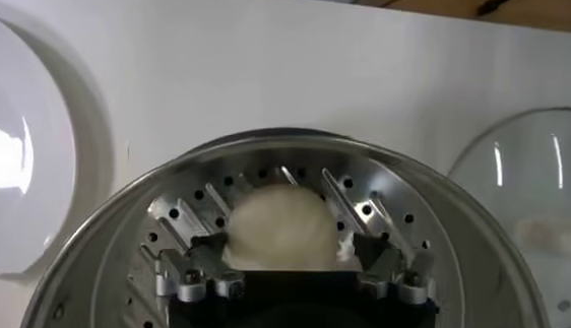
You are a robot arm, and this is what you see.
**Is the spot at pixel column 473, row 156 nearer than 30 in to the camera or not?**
yes

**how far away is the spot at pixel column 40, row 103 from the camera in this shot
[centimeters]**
34.3 cm

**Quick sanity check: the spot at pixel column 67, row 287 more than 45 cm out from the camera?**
no

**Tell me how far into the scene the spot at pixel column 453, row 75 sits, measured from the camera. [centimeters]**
39.8 cm

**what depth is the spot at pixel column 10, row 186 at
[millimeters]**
359 mm

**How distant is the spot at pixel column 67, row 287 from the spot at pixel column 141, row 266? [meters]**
0.058 m

